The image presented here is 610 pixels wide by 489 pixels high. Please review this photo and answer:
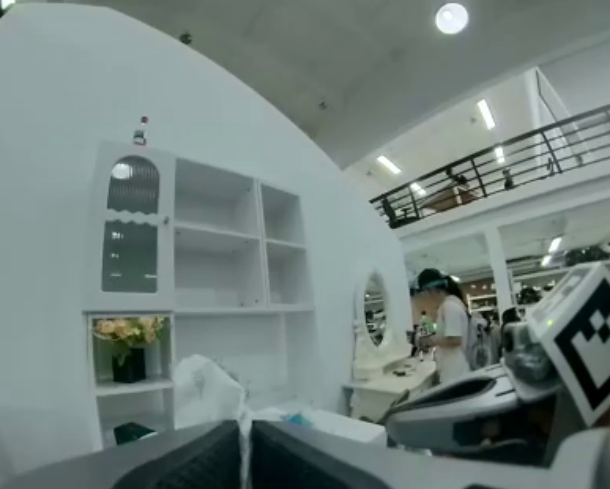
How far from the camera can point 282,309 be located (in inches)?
39.95

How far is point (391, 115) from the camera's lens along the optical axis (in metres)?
4.834

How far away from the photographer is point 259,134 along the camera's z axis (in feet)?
5.331

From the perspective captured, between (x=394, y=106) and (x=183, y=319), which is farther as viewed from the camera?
(x=394, y=106)

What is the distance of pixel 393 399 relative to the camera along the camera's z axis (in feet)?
4.138

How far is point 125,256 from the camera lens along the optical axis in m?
0.620

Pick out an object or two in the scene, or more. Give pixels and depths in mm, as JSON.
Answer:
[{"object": "wrapper", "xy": [207, 387], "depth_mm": 92}]

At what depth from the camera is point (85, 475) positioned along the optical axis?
1.01 inches

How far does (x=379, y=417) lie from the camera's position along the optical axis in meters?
1.292

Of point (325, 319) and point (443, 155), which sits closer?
point (325, 319)

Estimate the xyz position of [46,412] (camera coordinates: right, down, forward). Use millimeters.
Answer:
(-910, 568, 379)

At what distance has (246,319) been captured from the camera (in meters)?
1.130

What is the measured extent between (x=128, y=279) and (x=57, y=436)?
70.7cm

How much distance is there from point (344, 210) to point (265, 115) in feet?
3.180

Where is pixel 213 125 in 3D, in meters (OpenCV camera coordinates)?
(-0.516, -0.754, 1.362)

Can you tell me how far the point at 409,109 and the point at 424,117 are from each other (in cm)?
37.4

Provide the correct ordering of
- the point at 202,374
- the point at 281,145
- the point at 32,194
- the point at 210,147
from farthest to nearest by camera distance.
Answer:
the point at 281,145
the point at 210,147
the point at 32,194
the point at 202,374

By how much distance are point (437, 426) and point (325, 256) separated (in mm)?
1551
